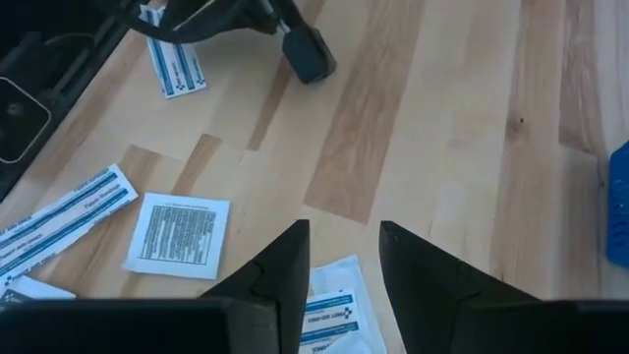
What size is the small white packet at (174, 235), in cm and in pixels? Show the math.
Real span ≈ 5.5 cm
Opposite edges: (134, 231), (222, 241)
Span in pixels = √((222 − 134)² + (241 − 231)²) = 89 px
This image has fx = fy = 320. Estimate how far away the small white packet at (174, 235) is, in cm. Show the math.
Distance from the camera = focal length × real span / span in pixels = 320 × 5.5 / 89 = 19.8 cm
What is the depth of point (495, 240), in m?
0.217
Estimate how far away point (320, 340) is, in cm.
18.2
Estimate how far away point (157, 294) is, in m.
0.187
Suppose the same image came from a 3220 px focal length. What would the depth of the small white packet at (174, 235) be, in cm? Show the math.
Distance from the camera = focal length × real span / span in pixels = 3220 × 5.5 / 89 = 199.0 cm
